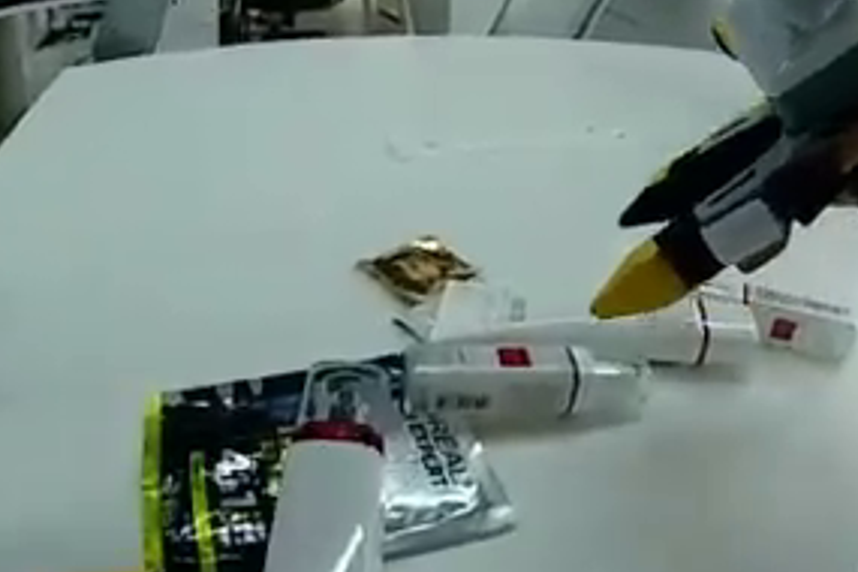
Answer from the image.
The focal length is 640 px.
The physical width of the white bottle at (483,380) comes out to four centimetres.
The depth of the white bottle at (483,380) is thirty centimetres.
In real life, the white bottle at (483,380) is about twelve centimetres long.
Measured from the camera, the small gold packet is forty-three centimetres away.
